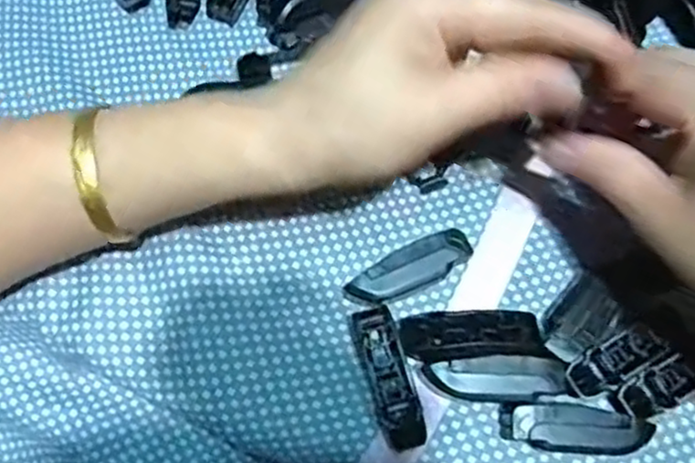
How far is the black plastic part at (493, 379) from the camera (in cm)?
28.2
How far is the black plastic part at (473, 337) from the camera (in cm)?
29.1
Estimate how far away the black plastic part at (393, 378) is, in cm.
28.6
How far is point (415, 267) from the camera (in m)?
0.295
